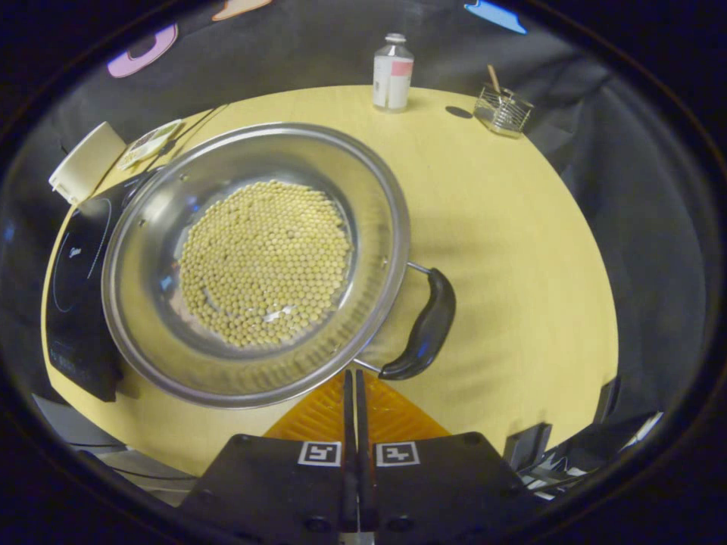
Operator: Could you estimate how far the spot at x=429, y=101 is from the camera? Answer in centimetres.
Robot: 36.8 cm.
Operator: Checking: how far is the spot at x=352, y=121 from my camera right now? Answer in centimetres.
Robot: 32.0 cm.
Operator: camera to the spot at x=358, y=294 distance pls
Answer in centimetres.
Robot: 19.0 cm.
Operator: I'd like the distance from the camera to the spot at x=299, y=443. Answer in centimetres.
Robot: 6.0 cm.
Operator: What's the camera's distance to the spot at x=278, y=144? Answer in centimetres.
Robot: 21.1 cm.
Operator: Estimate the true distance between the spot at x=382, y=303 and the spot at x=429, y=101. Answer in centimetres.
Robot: 49.3 cm.
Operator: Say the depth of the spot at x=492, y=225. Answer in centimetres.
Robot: 24.2 cm.
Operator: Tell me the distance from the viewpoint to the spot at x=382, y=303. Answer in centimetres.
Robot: 14.7 cm.
